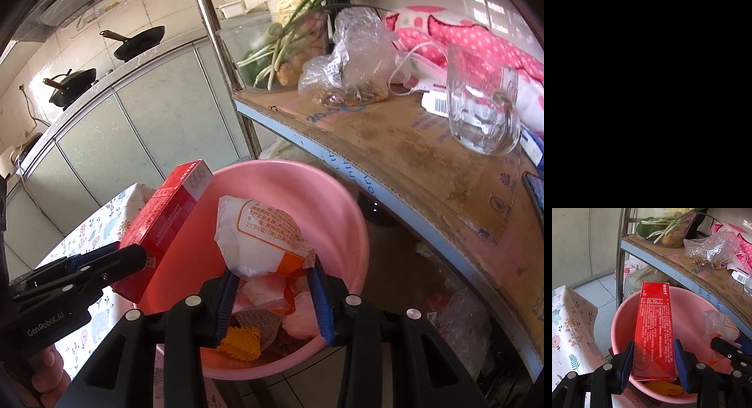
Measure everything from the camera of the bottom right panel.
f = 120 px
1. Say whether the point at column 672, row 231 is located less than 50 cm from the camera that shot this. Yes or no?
Yes
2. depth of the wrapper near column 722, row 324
148 mm
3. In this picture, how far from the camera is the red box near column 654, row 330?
130 mm
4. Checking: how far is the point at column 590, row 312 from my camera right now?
306 mm
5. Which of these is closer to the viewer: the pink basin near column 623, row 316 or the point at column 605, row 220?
The pink basin near column 623, row 316
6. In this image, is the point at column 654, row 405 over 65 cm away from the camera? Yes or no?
No
